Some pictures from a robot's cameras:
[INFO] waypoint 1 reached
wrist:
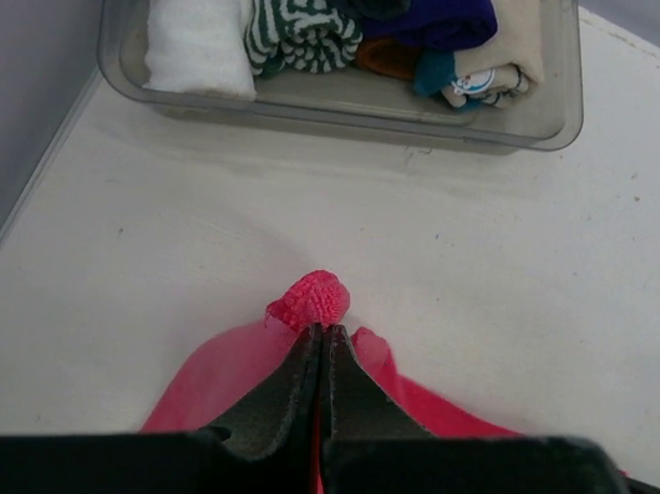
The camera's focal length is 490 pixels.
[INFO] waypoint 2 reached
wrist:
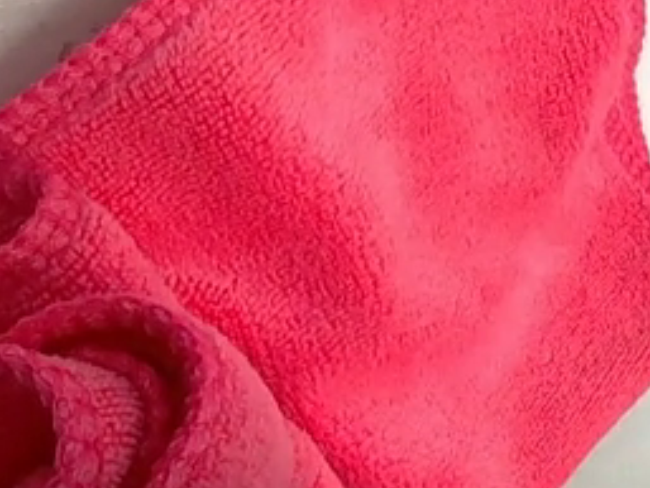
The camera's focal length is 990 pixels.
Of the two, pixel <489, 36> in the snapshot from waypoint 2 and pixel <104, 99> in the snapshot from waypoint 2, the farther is pixel <489, 36> in the snapshot from waypoint 2.
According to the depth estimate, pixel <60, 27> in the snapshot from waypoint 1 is 43.9 cm from the camera.
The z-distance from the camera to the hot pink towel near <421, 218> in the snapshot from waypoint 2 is 16.9 cm.
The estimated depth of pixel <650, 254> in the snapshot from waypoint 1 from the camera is 52.1 cm.
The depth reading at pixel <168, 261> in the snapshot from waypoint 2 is 13.7 cm.
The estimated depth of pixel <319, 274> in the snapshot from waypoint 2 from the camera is 15.4 cm.
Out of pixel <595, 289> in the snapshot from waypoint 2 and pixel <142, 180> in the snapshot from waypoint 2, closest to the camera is pixel <142, 180> in the snapshot from waypoint 2.
